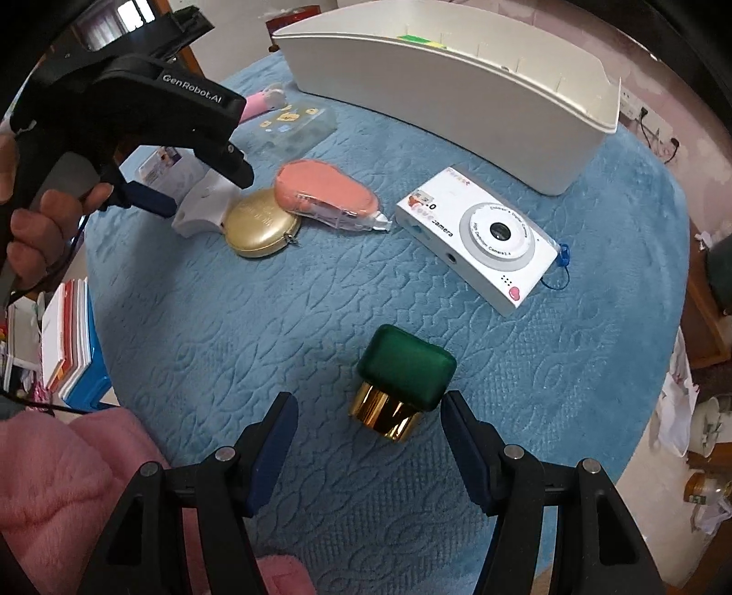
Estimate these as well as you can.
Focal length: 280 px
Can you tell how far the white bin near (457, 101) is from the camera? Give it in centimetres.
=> 14.2 centimetres
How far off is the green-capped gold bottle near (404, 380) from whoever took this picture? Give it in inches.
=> 4.3 inches
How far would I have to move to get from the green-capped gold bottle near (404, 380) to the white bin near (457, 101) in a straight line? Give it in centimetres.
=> 18.4 centimetres
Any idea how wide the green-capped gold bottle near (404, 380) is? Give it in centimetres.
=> 3.7 centimetres
